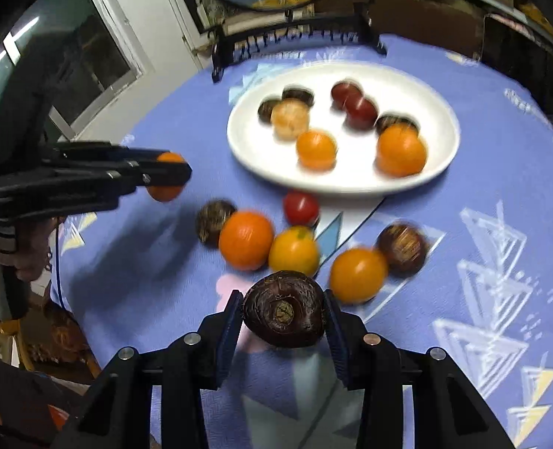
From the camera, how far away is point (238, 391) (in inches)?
5.02

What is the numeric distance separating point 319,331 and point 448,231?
14.2 cm

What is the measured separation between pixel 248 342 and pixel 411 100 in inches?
12.67

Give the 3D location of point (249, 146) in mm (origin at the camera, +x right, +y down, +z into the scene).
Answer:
(-29, -82, 231)

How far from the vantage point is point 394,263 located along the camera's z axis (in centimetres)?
13.7

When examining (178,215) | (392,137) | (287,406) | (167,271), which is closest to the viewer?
(287,406)

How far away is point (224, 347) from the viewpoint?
7.3 centimetres

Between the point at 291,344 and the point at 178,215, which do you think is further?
the point at 178,215

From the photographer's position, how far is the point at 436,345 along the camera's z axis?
11.2 centimetres

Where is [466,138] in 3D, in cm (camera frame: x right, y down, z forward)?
(23.0, -11.0, 19.3)

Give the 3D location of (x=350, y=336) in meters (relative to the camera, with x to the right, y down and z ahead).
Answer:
(0.027, 0.042, 0.075)

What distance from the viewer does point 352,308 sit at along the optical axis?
145mm

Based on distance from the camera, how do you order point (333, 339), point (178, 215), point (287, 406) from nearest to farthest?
point (333, 339) < point (287, 406) < point (178, 215)

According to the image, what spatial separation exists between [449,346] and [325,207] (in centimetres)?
15.1

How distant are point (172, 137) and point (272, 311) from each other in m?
0.334

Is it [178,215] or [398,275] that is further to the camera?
[178,215]

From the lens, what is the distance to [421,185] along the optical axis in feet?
0.590

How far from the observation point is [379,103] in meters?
0.243

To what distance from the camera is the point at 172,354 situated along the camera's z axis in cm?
6.1

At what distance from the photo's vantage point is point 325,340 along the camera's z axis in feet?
0.451

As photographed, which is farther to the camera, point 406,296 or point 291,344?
point 406,296

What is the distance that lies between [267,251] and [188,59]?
1539mm

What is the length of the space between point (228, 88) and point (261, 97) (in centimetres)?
15.9
